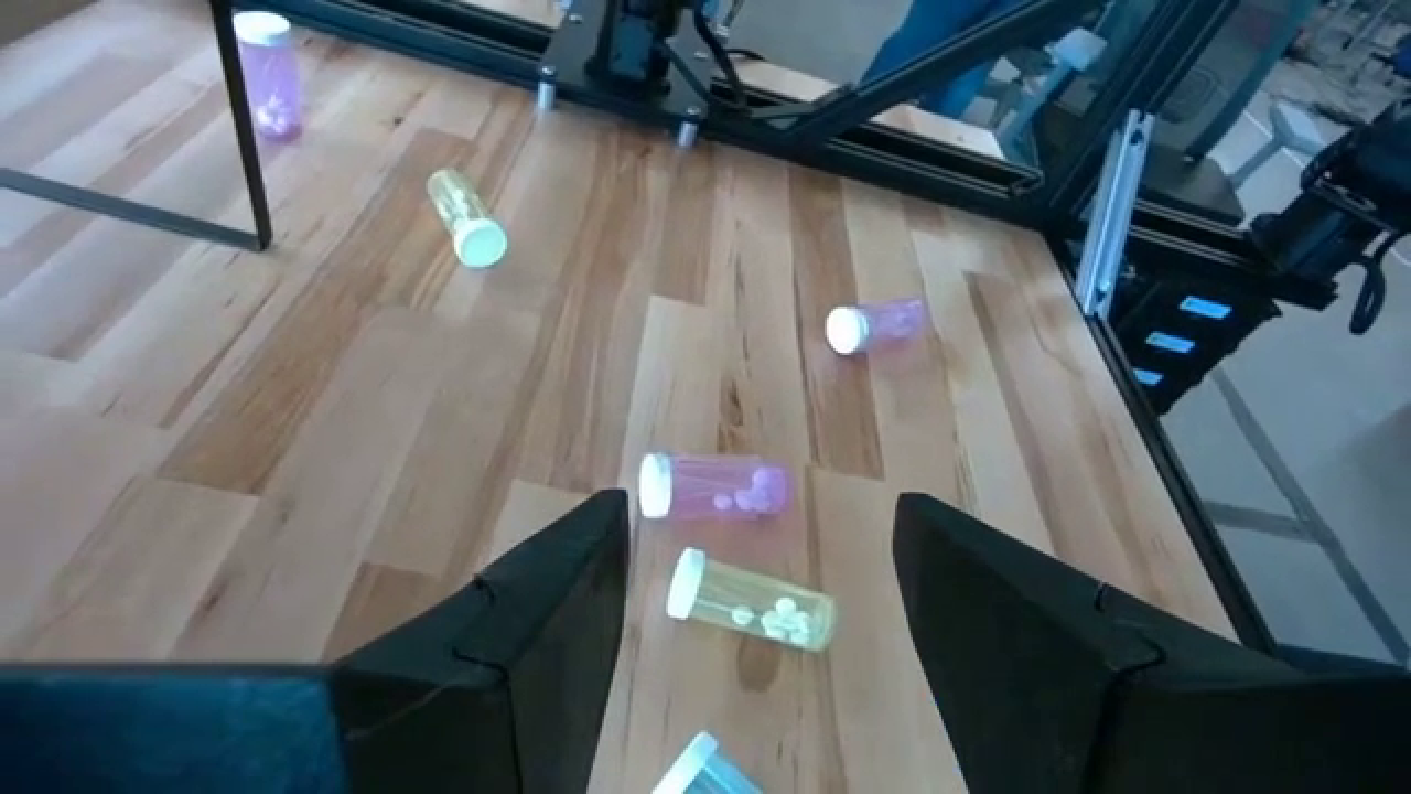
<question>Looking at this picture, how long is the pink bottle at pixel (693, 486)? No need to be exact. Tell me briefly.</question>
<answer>Maybe 7 cm.</answer>
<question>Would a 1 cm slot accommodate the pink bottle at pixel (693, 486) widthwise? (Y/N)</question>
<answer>N.</answer>
